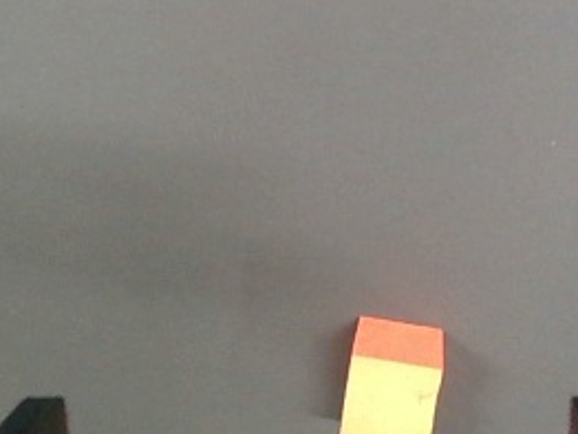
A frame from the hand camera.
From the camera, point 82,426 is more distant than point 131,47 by 98 millimetres.
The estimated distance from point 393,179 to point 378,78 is 71 millimetres.
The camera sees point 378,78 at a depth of 568 millimetres.
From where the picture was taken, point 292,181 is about 600 millimetres away.
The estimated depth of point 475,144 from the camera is 571 millimetres.
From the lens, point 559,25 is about 538 millimetres away.
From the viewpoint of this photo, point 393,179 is 588 millimetres away.
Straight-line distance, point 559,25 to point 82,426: 463 millimetres.
